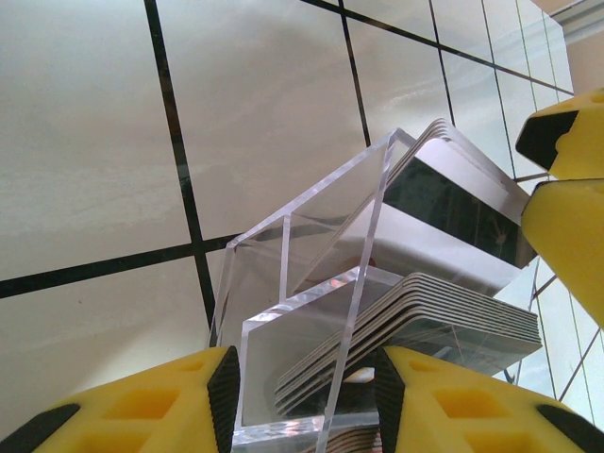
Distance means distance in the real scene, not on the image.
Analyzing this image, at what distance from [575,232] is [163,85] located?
0.12 metres

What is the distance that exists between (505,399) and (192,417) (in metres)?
0.06

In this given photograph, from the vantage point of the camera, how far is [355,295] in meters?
0.09

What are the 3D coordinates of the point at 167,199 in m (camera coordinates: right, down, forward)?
(-0.041, -0.009, 0.115)

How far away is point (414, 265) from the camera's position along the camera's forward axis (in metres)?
0.10

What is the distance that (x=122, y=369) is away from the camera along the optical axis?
0.10 meters

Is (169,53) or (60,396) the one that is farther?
(169,53)

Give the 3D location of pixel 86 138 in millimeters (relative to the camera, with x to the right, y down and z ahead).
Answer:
(-59, -25, 101)

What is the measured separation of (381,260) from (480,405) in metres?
0.04

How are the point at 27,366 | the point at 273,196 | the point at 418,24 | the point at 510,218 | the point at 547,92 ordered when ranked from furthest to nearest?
the point at 547,92 > the point at 418,24 > the point at 273,196 > the point at 510,218 > the point at 27,366

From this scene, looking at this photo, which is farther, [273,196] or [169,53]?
[273,196]

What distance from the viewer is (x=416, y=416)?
63 millimetres

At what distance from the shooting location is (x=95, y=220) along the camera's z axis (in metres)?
0.10

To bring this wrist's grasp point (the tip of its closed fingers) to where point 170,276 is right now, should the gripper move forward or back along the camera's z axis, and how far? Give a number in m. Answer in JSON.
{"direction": "forward", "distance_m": 0.019}

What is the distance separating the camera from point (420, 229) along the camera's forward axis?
0.10 metres

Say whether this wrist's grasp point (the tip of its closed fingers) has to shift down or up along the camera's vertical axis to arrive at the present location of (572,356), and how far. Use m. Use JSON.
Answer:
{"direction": "down", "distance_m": 0.095}

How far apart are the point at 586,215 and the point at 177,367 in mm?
98

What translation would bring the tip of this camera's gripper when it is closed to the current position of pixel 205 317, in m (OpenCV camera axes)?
(-0.032, -0.006, 0.025)

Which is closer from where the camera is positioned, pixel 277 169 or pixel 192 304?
pixel 192 304

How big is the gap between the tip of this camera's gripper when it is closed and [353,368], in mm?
12

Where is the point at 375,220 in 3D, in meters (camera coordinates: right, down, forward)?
(0.018, -0.002, 0.089)

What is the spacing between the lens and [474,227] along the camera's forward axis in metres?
0.10

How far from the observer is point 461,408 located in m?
0.07

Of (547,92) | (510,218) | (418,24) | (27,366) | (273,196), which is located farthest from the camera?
(547,92)

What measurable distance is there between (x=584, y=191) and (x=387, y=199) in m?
0.05

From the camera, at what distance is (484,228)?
0.353ft

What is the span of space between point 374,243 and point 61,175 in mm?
83
